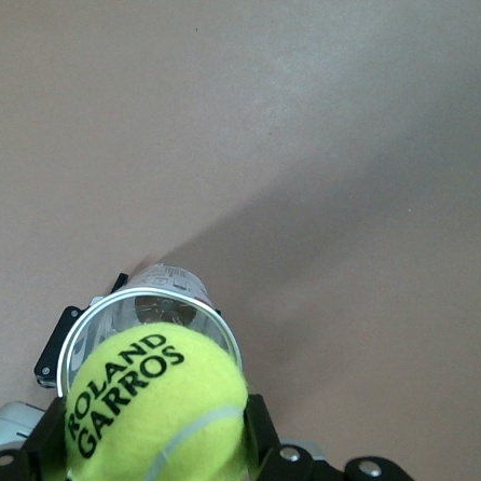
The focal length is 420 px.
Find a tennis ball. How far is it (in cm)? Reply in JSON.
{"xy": [155, 401], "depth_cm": 12.0}
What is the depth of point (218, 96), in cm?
35.8
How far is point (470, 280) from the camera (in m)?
0.370
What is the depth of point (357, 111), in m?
0.359
